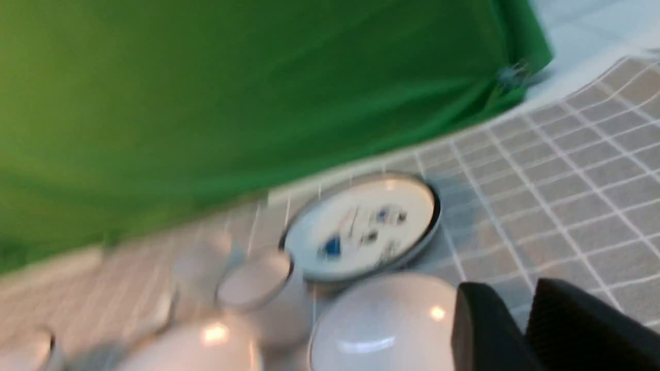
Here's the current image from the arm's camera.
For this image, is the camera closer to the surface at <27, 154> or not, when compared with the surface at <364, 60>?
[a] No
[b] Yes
[a]
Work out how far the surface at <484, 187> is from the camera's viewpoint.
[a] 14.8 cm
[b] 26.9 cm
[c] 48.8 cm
[c]
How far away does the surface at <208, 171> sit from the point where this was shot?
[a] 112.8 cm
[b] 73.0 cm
[b]
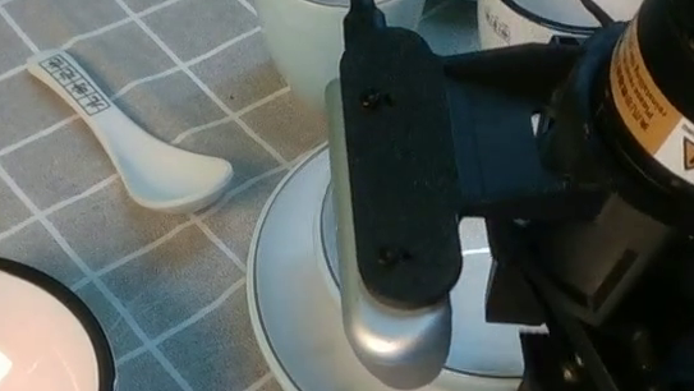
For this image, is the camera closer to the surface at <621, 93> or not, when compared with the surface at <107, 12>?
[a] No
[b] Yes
[b]
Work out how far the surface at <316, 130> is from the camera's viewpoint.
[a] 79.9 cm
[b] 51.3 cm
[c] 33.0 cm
[b]
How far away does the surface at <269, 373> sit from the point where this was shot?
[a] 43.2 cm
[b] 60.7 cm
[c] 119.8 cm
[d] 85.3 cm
[a]
